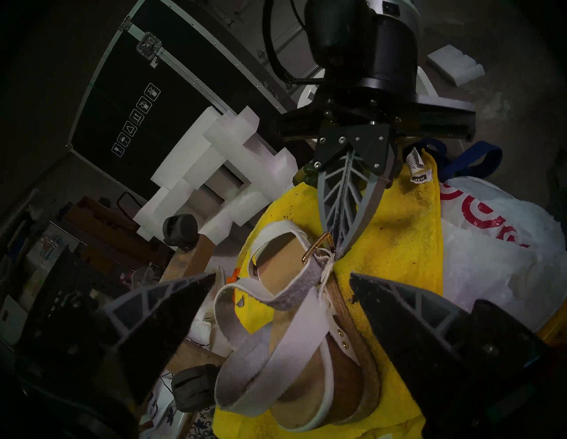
Q1. How far are the yellow towel near 398,245 and the spot at pixel 382,293 from each other? Roughly is fine. Tell me briefly. Answer "null" if you can't see it.
A1. Just about 12 centimetres.

Q2. Point to a shoe. Answer "null" if you can't see it.
A2. 307,352

Q3. Can you tell how far the spot at pixel 172,345 is from the camera? Roughly is fine. Tell me briefly.
A3. Estimated at 8 centimetres.

